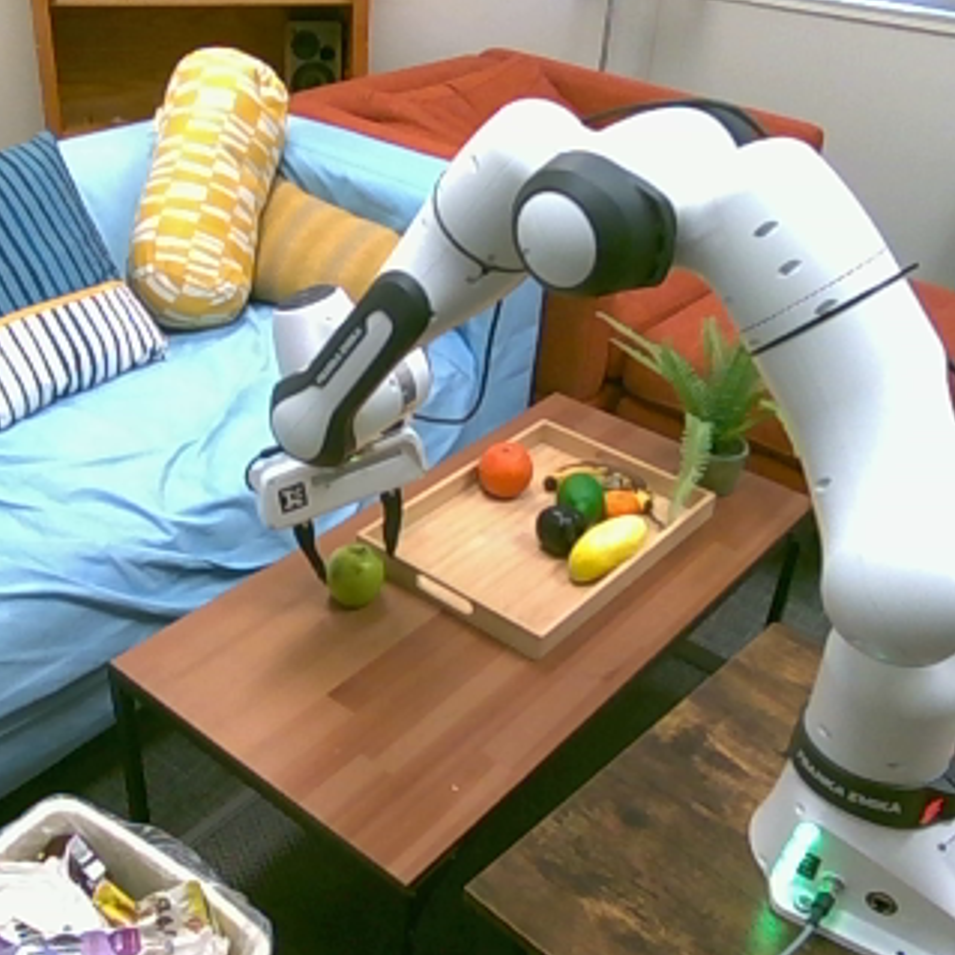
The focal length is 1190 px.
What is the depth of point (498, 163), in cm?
91.8
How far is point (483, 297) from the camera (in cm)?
101.1
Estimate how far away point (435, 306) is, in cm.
100.8
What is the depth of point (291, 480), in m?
1.309
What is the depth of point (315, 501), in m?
1.333
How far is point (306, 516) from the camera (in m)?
1.338
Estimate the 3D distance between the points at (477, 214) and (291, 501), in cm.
46.4
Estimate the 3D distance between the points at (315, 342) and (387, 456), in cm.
18.5
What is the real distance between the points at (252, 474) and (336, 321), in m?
0.205
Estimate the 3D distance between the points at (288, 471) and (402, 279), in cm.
35.0
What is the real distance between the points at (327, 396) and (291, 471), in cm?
21.4
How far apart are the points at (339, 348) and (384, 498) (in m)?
0.334
